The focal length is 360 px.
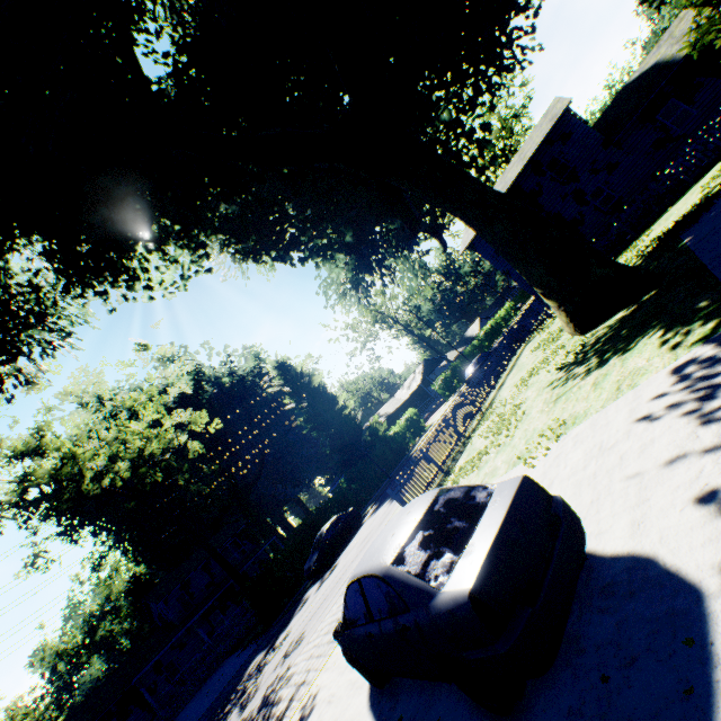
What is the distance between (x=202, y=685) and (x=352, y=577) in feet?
120

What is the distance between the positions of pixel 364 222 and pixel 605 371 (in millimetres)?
15340

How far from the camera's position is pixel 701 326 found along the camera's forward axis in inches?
231

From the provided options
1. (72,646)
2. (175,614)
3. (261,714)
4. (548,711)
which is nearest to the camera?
(548,711)

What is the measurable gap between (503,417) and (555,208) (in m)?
19.7

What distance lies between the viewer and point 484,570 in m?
3.20

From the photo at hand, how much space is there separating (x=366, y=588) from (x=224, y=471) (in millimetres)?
52505

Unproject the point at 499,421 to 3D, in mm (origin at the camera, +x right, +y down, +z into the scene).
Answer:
(4863, 2146, 12602)

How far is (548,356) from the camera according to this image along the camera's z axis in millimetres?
14336

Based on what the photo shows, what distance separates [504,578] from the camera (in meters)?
3.20

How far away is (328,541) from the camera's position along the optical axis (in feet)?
71.3

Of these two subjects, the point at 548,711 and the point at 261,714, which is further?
the point at 261,714

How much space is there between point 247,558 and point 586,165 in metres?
46.6

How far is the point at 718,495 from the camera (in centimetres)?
324

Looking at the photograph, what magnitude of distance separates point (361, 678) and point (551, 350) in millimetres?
12514

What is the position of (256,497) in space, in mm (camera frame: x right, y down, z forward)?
(-18346, 24098, 63469)

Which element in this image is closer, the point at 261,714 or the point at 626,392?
the point at 626,392

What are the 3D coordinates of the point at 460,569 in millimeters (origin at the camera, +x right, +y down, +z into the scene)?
(944, 1979, 3414)

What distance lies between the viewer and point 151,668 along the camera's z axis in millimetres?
32438

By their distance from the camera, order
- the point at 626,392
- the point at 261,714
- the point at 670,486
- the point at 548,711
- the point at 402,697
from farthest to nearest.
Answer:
the point at 261,714 > the point at 626,392 > the point at 402,697 > the point at 670,486 > the point at 548,711

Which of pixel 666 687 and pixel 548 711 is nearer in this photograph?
pixel 666 687

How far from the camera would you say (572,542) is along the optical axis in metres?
3.58

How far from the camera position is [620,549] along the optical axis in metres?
3.71
